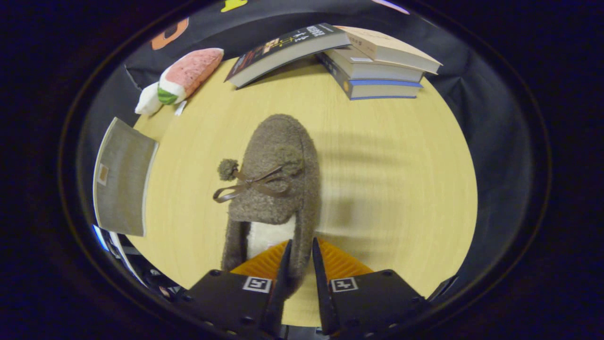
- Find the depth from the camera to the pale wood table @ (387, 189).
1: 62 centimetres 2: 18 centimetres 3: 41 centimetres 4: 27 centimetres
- 2
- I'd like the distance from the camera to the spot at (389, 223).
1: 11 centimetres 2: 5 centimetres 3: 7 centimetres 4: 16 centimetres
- 4
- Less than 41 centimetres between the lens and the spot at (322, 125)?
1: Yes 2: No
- 1
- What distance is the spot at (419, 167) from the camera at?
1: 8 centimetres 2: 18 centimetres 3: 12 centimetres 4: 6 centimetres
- 2
